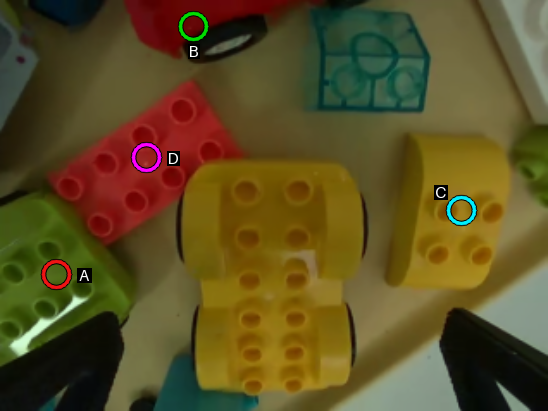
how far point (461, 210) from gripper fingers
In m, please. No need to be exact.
0.08 m
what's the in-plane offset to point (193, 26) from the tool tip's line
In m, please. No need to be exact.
Left: 0.02 m, up: 0.08 m
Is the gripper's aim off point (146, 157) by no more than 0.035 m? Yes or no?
No
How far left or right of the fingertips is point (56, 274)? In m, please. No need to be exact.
Left: 0.08 m
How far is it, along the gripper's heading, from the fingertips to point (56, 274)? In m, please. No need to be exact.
0.02 m
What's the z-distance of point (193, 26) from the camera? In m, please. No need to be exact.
0.09 m
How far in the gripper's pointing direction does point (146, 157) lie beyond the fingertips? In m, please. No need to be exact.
0.04 m
